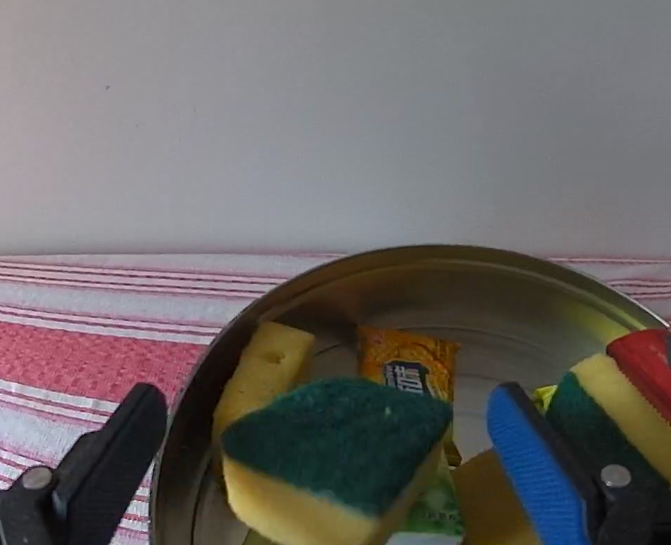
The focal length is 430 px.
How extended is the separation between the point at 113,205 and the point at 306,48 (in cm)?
18.3

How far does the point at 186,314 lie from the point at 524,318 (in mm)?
219

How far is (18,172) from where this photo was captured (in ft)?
0.87

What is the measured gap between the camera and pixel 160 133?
26.6cm

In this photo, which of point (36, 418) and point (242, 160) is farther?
point (242, 160)

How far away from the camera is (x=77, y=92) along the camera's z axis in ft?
0.79

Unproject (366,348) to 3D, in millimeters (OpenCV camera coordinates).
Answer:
(17, 41, 229)

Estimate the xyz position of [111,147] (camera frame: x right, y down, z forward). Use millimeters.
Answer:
(-160, -89, 267)

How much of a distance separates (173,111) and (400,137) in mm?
155

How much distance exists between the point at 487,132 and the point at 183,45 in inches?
8.49

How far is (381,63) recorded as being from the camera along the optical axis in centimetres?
25.0

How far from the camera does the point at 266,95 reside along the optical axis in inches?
10.15

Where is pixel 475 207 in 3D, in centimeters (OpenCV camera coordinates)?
(10.9, -5.0, 31.8)

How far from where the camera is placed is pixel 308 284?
207 mm

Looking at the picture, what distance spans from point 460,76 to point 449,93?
0.55 inches

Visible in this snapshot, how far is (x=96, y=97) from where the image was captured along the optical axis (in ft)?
0.80

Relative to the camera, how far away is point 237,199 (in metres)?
0.30

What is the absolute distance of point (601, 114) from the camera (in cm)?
27.4

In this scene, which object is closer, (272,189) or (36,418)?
(36,418)

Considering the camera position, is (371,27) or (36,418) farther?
(371,27)

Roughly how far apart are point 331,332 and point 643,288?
318 millimetres
